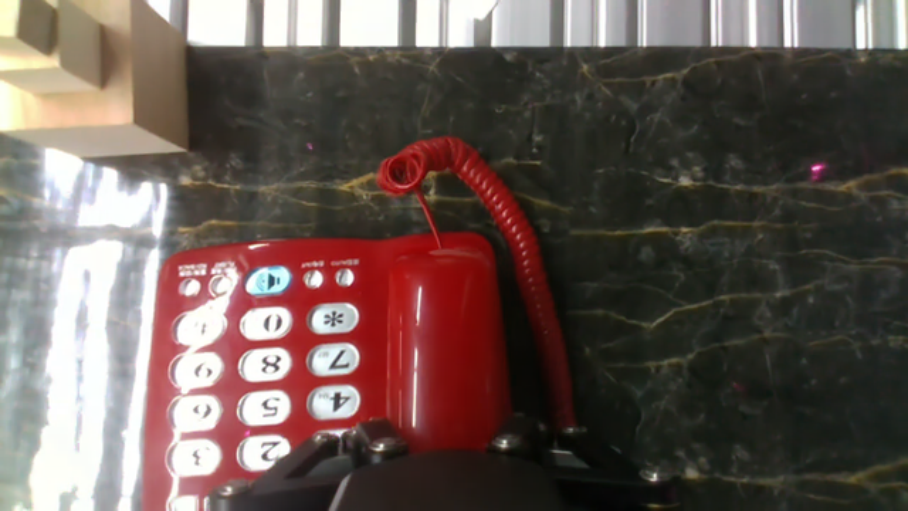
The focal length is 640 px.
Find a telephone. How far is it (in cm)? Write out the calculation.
Location: (322, 335)
Opposite edges: (150, 357), (546, 280)
Size in pixels = √((546 − 150)² + (357 − 280)²) = 403 px
Actual size ≈ 18.5 cm
Depth = focal length × actual size / size in pixels = 640 × 18.5 / 403 = 29.4 cm
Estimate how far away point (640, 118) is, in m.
0.330
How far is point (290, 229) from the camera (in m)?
0.324
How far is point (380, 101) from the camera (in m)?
0.329
